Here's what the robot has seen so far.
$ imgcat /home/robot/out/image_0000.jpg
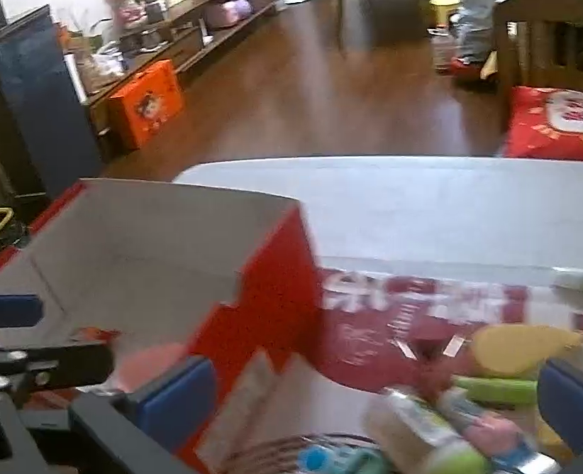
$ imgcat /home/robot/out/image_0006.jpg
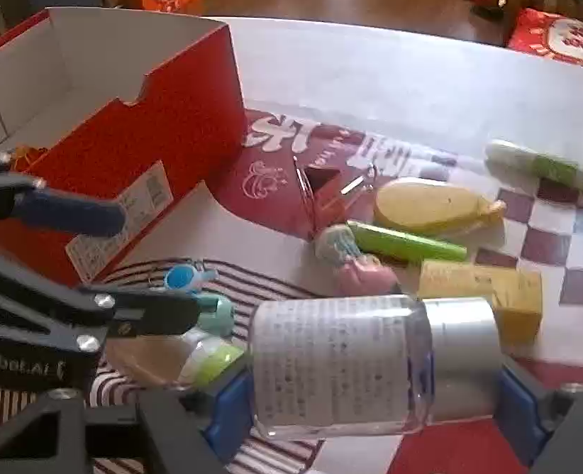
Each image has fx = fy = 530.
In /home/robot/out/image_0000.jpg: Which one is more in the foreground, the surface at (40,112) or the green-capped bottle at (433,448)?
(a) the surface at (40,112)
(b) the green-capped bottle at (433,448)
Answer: (b) the green-capped bottle at (433,448)
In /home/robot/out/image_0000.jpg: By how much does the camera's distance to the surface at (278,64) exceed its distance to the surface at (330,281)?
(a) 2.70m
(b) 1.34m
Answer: (a) 2.70m
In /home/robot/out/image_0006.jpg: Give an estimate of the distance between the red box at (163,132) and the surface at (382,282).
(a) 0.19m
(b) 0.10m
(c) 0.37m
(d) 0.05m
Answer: (a) 0.19m
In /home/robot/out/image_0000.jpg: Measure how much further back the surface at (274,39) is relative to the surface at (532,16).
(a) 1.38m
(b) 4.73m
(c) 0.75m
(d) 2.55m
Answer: (d) 2.55m
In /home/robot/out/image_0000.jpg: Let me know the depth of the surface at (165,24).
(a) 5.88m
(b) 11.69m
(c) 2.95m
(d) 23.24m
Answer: (c) 2.95m
